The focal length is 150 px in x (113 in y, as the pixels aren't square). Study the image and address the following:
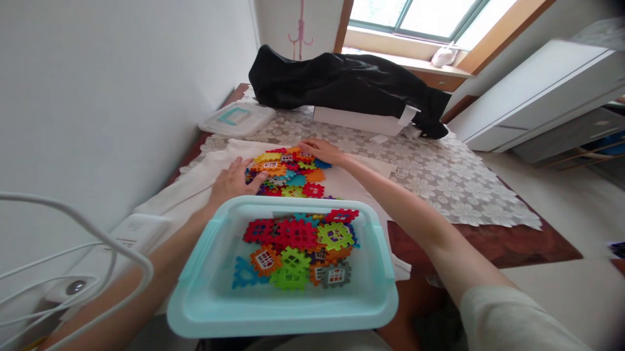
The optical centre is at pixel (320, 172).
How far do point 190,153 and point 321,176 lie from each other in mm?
369

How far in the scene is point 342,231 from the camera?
0.880ft

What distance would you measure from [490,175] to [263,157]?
78.8cm

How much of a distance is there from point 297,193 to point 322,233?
147 mm

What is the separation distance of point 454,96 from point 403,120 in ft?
7.62

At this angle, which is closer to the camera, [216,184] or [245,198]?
[245,198]

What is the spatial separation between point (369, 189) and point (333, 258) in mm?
186

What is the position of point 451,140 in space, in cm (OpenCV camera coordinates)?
(58.1, -18.7, 68.6)

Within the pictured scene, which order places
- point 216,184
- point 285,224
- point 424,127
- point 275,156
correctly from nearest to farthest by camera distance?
point 285,224
point 216,184
point 275,156
point 424,127

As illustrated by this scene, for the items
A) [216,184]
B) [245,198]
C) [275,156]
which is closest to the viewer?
[245,198]

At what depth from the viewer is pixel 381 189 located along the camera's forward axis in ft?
1.03

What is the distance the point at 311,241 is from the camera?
25.0cm

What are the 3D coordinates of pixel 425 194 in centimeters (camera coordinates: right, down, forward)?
(30.3, 8.4, 44.7)

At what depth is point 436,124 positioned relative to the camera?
570 millimetres

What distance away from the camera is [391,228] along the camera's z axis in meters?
0.36

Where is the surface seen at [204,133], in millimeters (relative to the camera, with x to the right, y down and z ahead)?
(-358, -159, 477)

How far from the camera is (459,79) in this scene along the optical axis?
68.36 inches

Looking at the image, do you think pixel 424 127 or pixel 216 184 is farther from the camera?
pixel 424 127

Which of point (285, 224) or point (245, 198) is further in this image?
point (285, 224)

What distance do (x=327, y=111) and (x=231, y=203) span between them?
21.46 inches

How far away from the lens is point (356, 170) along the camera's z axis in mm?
351

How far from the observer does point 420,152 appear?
580mm

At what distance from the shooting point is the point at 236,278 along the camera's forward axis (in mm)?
251
